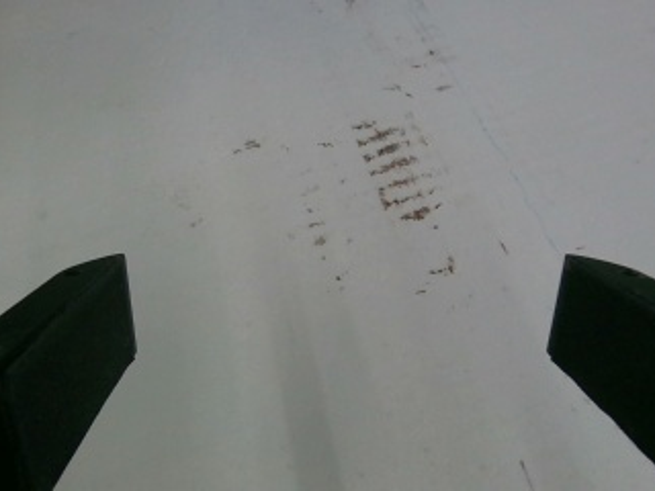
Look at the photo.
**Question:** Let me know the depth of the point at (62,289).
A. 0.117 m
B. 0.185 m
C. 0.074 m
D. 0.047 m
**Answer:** C. 0.074 m

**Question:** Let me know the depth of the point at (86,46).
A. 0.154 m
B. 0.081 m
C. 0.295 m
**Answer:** C. 0.295 m

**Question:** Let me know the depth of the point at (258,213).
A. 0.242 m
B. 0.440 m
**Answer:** A. 0.242 m

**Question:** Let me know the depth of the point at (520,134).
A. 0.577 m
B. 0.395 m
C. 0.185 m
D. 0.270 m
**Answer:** D. 0.270 m

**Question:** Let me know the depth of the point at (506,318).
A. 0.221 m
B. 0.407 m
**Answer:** A. 0.221 m

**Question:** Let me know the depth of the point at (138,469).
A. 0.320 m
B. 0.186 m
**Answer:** B. 0.186 m

